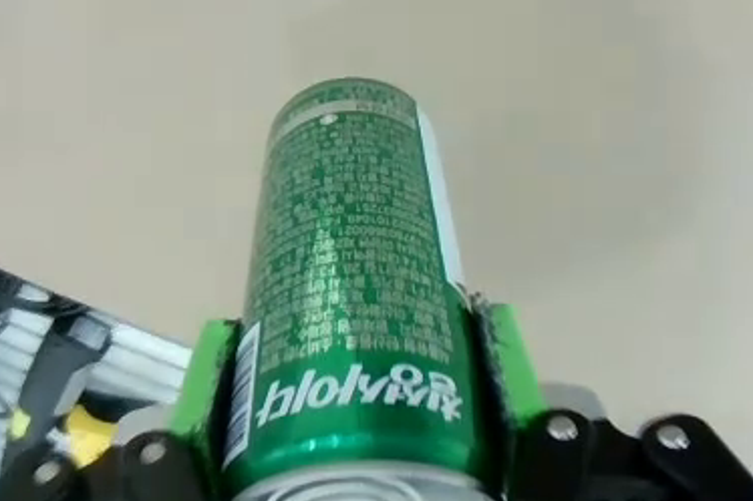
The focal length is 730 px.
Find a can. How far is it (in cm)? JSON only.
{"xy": [357, 449], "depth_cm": 10.7}
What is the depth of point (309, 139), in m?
0.188
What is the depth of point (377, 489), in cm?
10.6
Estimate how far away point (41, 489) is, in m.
0.098
